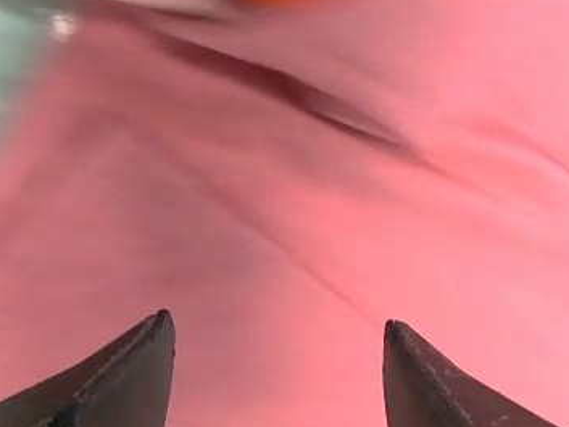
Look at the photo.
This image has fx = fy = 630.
> Pick the nearer of the surface at <442, 245> and the surface at <147, 395>.
1) the surface at <147, 395>
2) the surface at <442, 245>
1) the surface at <147, 395>
> i need the depth for the surface at <534, 269>
1) 319 mm
2) 547 mm
1) 319 mm
> in the picture how much farther away the surface at <526, 389> is than the surface at <345, 203>
1) 73 mm
2) 52 mm
1) 73 mm
